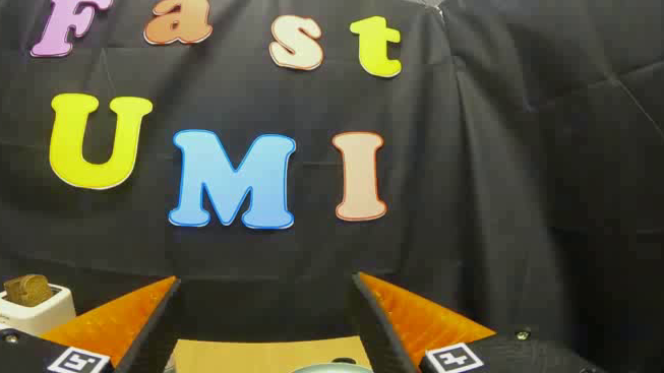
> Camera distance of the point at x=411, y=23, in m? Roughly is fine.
1.18 m.
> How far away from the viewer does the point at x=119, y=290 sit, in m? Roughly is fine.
0.74 m.
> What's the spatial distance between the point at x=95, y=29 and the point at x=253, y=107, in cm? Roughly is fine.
64 cm.
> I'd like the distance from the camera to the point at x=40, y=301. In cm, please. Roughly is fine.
41 cm.
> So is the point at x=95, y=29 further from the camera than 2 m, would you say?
No.
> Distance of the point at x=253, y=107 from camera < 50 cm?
No.
